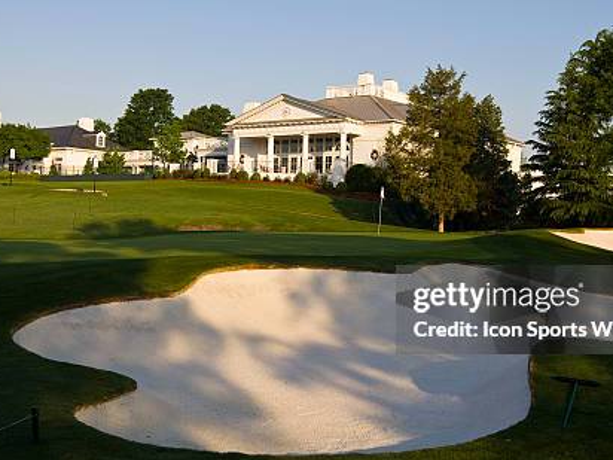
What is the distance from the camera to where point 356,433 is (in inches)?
365

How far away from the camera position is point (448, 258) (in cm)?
2167

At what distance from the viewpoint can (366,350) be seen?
46.5ft

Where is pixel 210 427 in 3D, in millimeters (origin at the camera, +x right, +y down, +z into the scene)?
(-1281, 2643, 9461)

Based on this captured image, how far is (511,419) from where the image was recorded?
925 centimetres

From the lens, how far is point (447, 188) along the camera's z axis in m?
48.7

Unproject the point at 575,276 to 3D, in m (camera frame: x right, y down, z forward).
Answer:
(7.20, 1.24, 18.82)

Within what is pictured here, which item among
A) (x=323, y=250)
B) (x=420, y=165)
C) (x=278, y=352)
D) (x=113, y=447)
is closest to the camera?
(x=113, y=447)

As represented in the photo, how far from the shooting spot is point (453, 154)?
48.9 meters

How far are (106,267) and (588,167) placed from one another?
1557 inches

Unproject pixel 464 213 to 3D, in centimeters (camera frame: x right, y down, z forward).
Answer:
(1272, -132, 5639)

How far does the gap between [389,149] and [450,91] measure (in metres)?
5.96

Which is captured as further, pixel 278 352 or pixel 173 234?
pixel 173 234

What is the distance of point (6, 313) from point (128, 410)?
5.22m

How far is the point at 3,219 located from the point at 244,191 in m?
23.8

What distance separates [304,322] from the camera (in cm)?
1599

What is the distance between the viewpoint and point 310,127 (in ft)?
248

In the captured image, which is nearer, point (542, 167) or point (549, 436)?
point (549, 436)

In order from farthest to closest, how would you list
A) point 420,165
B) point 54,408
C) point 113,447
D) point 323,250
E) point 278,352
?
point 420,165 > point 323,250 > point 278,352 > point 54,408 > point 113,447

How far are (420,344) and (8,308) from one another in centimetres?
826

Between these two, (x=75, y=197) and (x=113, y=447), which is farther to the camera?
(x=75, y=197)

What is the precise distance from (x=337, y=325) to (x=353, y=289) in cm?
210

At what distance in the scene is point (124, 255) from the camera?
23.4m
